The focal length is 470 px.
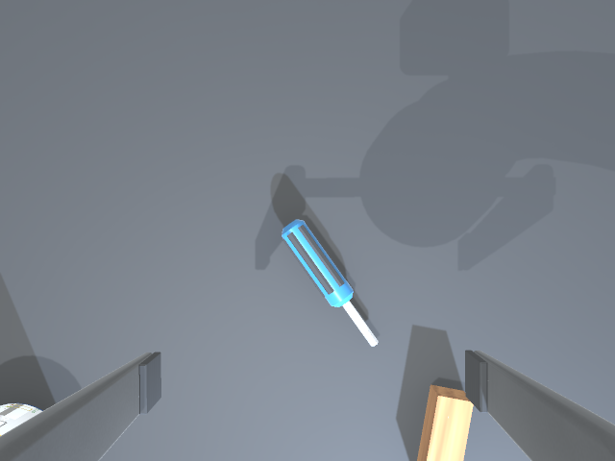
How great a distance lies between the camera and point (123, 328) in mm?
294

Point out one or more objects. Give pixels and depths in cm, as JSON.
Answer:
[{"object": "block", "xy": [445, 425], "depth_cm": 26.7}, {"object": "screwdriver", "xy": [323, 271], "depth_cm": 27.2}]

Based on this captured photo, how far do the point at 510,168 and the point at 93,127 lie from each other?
26.0cm

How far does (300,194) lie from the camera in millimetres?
290

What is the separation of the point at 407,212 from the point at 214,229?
12.0 centimetres

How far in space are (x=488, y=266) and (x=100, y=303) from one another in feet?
0.793

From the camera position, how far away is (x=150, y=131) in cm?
29.3

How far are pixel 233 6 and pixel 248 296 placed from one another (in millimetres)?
181

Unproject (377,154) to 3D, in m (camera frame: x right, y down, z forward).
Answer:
(0.043, -0.047, 0.288)

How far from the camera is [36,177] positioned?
0.296 metres

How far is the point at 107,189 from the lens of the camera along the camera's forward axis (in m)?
0.294

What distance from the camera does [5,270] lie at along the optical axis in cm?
29.6

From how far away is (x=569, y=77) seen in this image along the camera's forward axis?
0.284 meters

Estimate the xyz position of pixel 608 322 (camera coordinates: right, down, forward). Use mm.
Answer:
(182, 55, 282)

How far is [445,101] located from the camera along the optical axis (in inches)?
11.28
